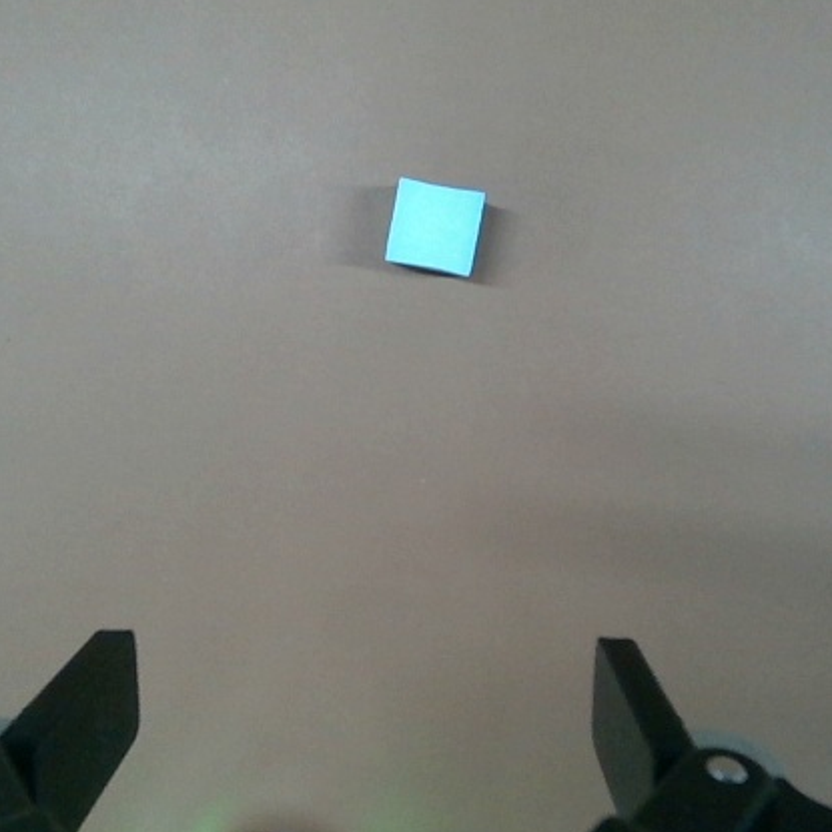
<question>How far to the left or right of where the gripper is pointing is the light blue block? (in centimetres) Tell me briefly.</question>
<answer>2.3 cm to the right to line up with the light blue block.</answer>
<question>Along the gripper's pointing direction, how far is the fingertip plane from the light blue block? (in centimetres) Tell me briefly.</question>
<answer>Around 40.1 cm forward.</answer>
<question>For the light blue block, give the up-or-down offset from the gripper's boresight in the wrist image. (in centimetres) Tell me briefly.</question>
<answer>Looks like 14.8 cm up.</answer>
